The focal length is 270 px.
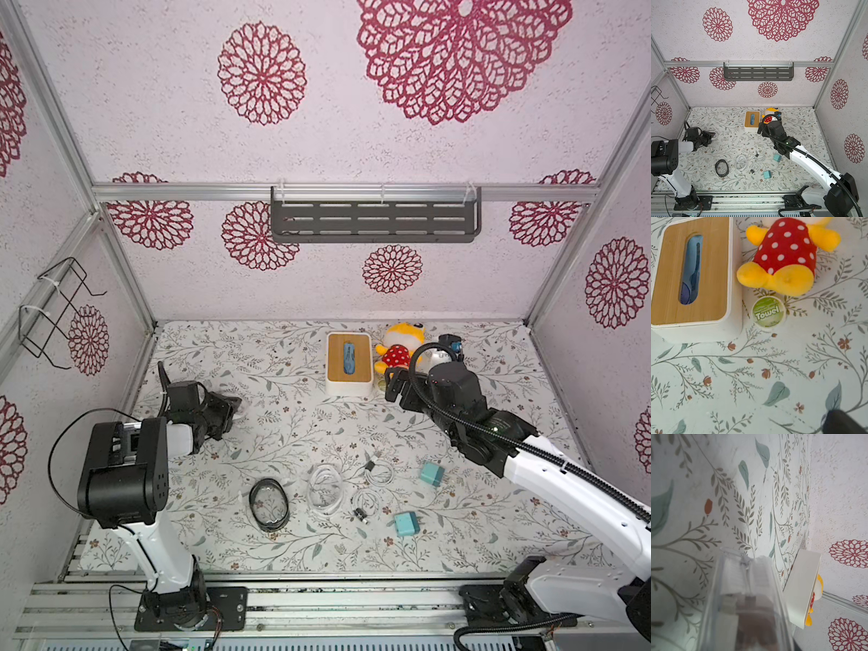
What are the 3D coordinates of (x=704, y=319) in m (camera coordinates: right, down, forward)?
(-0.070, -0.007, 0.330)

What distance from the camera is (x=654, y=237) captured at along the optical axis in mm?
496

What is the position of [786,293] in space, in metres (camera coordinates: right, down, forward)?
(0.031, -0.039, 0.345)

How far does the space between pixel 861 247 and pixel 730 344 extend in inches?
8.67

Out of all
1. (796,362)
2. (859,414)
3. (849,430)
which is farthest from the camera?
(796,362)

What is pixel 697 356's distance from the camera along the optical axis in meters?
0.382

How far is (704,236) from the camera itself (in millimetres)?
385

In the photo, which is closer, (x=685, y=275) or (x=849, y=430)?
(x=849, y=430)

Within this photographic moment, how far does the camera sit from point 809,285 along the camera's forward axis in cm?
33.8

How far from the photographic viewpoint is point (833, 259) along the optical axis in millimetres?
399

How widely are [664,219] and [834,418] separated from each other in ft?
1.696

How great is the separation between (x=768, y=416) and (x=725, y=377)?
0.218 ft

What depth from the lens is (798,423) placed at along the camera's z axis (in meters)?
0.333

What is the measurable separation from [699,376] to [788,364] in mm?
118

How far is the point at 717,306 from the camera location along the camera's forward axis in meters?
0.335

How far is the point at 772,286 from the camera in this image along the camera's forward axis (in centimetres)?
35.8

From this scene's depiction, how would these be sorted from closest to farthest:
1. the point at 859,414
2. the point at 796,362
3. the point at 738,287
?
the point at 859,414 < the point at 796,362 < the point at 738,287

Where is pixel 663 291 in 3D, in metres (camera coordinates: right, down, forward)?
(-0.137, -0.044, 0.360)

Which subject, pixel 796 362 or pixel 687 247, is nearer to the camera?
pixel 796 362

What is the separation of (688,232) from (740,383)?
22.5cm

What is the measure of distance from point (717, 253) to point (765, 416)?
20.3cm

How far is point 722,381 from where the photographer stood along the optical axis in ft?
1.191
